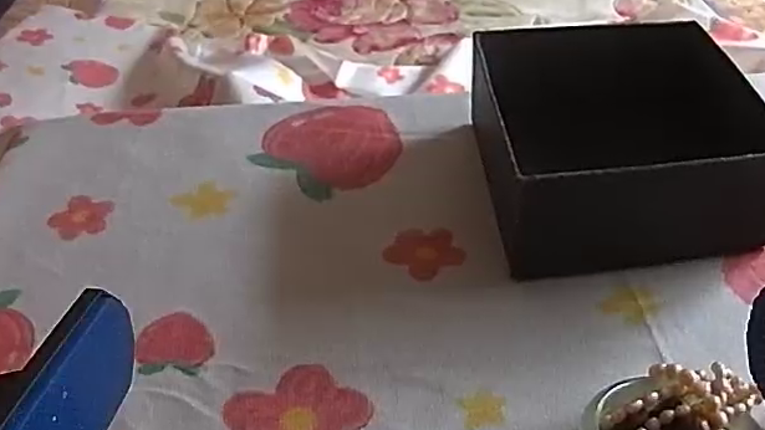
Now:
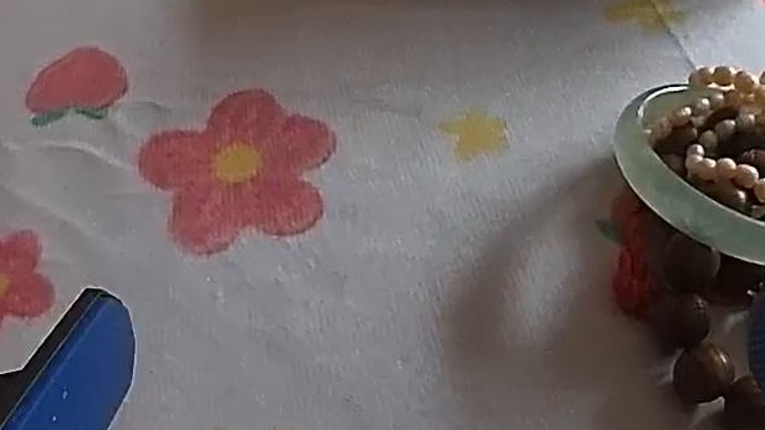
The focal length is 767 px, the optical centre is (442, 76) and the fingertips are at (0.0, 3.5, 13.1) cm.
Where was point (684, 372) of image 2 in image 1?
out of view
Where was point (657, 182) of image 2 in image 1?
out of view
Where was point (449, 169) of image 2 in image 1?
out of view
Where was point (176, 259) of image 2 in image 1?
out of view
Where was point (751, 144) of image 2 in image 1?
out of view
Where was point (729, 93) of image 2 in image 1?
[674, 387]
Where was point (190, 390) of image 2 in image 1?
out of view
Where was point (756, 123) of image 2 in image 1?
[691, 412]
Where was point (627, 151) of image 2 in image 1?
out of view
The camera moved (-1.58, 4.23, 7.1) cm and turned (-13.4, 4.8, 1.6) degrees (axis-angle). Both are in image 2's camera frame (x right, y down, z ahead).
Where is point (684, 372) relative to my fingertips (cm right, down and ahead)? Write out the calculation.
Same point in image 1: out of view, so can't triangulate
Estimated depth ~ 15.2 cm
Right of the camera ~ 5.3 cm
Down from the camera ~ 6.4 cm
Offset = (right, down, depth) - fingertips = (5.3, 6.4, 15.2) - (0.0, 3.5, 13.1) = (5.3, 2.9, 2.1) cm
If I closed now, would that point be between the fingertips? no
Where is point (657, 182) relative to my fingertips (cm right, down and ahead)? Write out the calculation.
Same point in image 1: out of view, so can't triangulate
Estimated depth ~ 17.0 cm
Right of the camera = (x - centre x) * depth / focal length = (657 - 442) * 17.0 / 767 = 4.8 cm
Down from the camera = (y - centre y) * depth / focal length = (182 - 76) * 17.0 / 767 = 2.3 cm
Offset = (right, down, depth) - fingertips = (4.8, 2.3, 17.0) - (0.0, 3.5, 13.1) = (4.8, -1.2, 3.9) cm
If I closed now, would that point be between the fingertips? no
